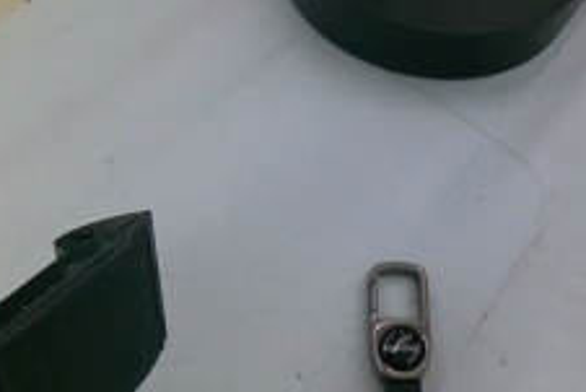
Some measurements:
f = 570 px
Q: Check the length of the metal keychain clip @ (x=398, y=333). Report lengths in metres. Just the number.
A: 0.041
Q: Work out how far the metal keychain clip @ (x=398, y=333) is from the camera's viewpoint. Report lengths in metres. Just the number.
A: 0.190
Q: From this photo, how wide is the metal keychain clip @ (x=398, y=333), in metres? Just the number.
A: 0.020
